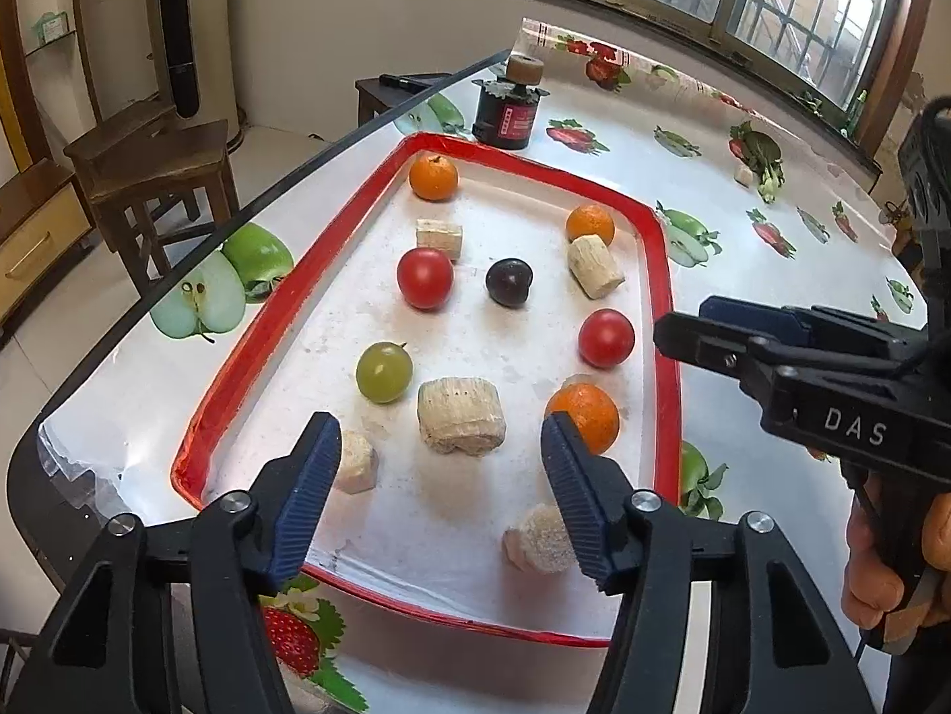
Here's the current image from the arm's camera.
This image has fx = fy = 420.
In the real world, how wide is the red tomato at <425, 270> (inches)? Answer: 1 inch
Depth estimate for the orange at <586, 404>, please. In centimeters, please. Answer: 17 centimeters
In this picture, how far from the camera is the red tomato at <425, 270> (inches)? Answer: 9 inches
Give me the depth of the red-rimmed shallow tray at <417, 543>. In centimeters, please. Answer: 15 centimeters
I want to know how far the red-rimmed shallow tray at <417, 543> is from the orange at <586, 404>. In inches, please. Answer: 4 inches
